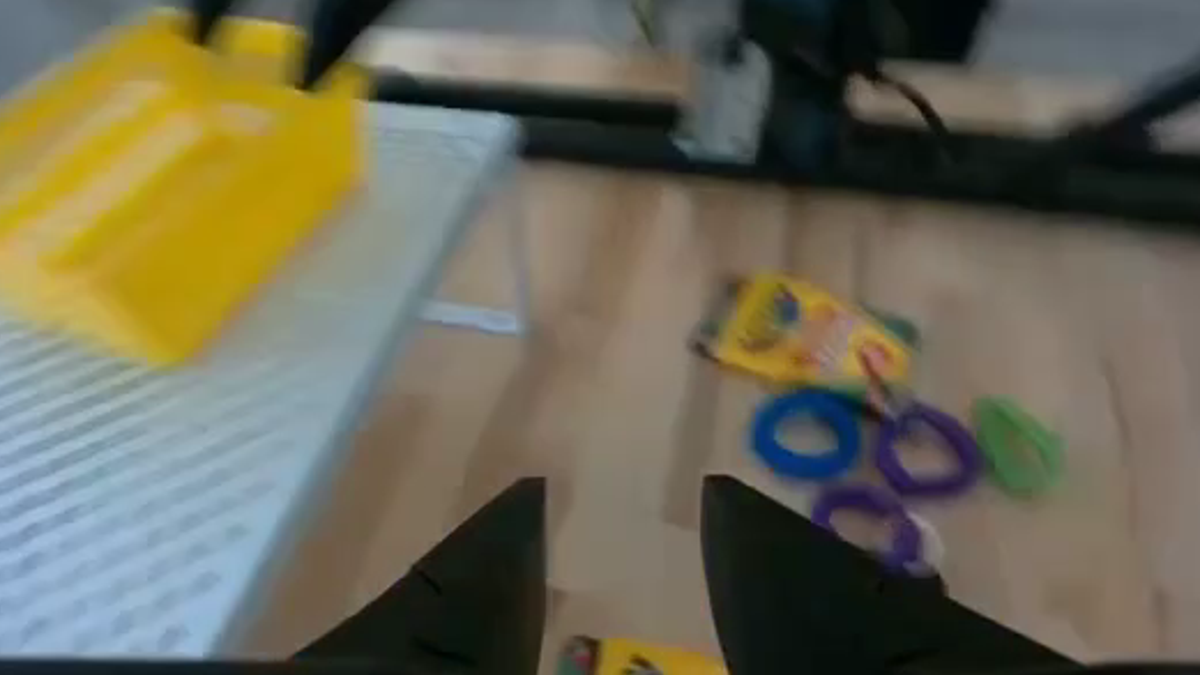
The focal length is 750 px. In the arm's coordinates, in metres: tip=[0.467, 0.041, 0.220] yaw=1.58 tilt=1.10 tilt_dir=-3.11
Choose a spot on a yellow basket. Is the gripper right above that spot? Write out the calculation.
Yellow basket: at (116, 201)
Going straight down, the gripper lands: below the picture
Offset right in the picture ≈ -0.186 m
Offset up in the picture ≈ 0.186 m
Picture right, in the arm's axes = (cos(yaw), sin(yaw)) = (cos(1.58), sin(1.58)) = (-0.009, 1.000)
Picture up, in the arm's axes = (-sin(yaw), cos(yaw)) = (-1.000, -0.009)
Move = offset right * picture right + offset up * picture up = -0.186 * (-0.009, 1.000) + 0.186 * (-1.000, -0.009) = (-0.184, -0.188) m
Goal = tip + move = (0.467, 0.041) + (-0.184, -0.188) = (0.283, -0.147) m
Length of the move = sqrt((-0.184)^2 + (-0.188)^2) = 0.263 m
Lined up (within 0.02 m)? 0.263 >= 0.02, so no
